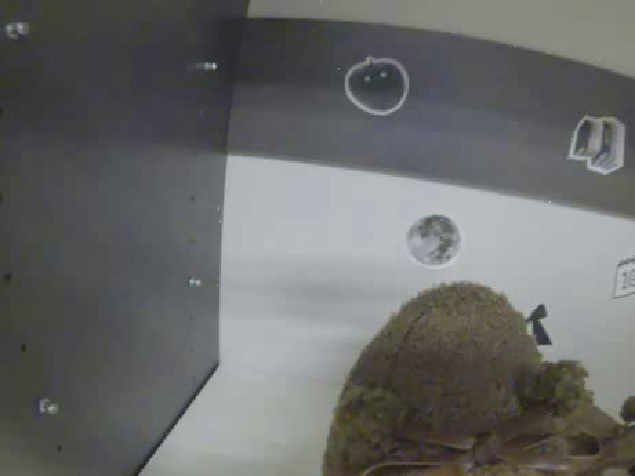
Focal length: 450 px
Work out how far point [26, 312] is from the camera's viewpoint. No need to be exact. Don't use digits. five inches
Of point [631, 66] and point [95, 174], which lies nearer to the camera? point [95, 174]
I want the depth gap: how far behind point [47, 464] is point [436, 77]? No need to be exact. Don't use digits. five inches
